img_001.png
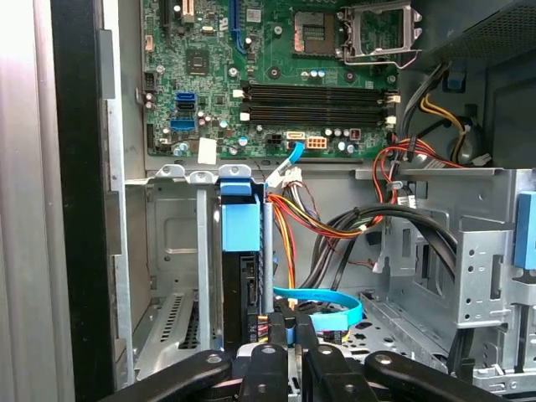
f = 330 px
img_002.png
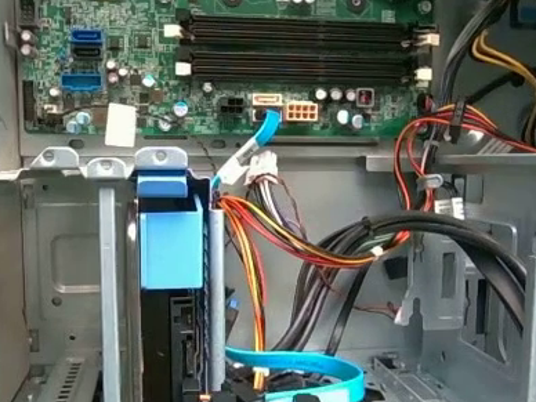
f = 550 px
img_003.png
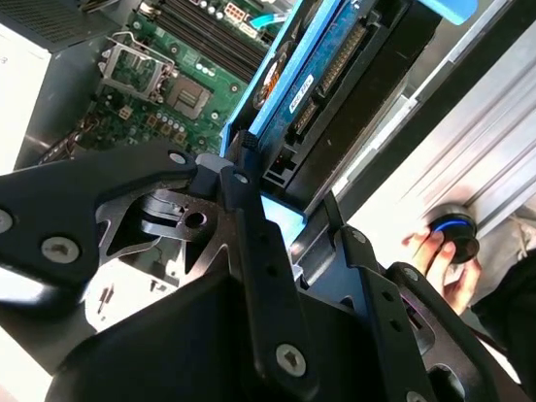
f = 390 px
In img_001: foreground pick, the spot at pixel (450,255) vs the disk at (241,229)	The disk at (241,229)
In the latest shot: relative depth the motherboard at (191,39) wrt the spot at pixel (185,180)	28 centimeters
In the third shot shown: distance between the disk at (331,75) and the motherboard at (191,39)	31 centimeters
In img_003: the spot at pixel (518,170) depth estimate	48 centimeters
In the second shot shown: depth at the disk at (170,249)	18 centimeters
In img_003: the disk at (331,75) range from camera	13 centimeters
